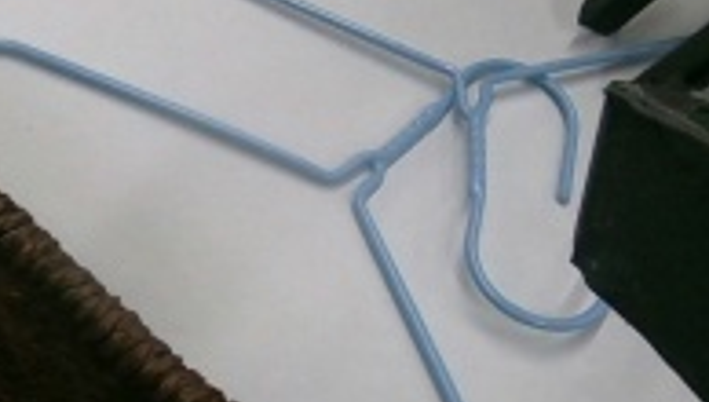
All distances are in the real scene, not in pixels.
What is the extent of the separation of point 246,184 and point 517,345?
100mm

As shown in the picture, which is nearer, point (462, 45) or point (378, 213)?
point (378, 213)

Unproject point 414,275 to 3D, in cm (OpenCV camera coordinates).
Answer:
(1.8, 2.4, 26.2)

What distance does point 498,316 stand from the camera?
0.857 feet

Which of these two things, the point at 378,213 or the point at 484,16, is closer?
the point at 378,213

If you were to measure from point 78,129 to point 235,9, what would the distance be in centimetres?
8.2

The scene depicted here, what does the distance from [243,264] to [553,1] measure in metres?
0.183

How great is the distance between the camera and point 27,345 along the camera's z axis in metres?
0.153

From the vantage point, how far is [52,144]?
0.835 ft

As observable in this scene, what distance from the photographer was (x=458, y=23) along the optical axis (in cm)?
32.6

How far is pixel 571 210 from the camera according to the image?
29.0 cm

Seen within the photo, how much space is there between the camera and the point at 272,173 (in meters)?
0.269

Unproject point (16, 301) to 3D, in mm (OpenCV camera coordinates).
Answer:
(-59, 18, 130)

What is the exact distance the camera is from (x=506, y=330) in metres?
0.259

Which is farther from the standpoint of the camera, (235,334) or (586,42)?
(586,42)

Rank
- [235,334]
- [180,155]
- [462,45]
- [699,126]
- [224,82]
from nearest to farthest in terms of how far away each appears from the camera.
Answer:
1. [699,126]
2. [235,334]
3. [180,155]
4. [224,82]
5. [462,45]

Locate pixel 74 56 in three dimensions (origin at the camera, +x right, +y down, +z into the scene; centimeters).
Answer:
(-10.2, -5.3, 27.5)

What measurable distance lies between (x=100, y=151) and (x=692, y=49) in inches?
8.34

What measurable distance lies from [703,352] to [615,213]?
20mm

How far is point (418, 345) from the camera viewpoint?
248 mm

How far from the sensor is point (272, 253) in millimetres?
253

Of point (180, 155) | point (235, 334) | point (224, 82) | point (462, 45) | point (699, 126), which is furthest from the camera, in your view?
point (462, 45)

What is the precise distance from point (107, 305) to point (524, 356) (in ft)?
0.564
